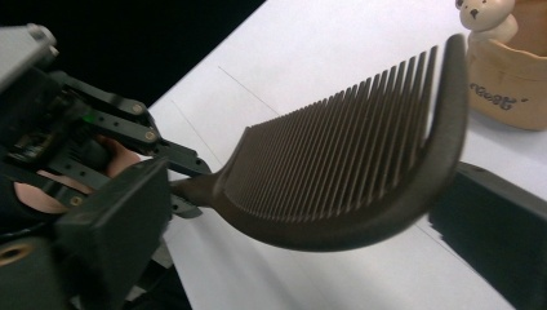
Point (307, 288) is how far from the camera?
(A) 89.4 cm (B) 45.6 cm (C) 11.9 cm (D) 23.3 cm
D
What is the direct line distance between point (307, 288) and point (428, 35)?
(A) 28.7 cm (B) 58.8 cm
A
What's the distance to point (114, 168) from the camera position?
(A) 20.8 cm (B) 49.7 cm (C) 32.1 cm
A
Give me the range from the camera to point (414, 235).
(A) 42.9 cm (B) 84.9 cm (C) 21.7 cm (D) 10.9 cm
C
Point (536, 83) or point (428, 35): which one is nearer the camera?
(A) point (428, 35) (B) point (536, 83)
B
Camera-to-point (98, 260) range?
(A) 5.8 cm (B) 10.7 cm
A
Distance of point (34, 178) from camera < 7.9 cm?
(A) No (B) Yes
A
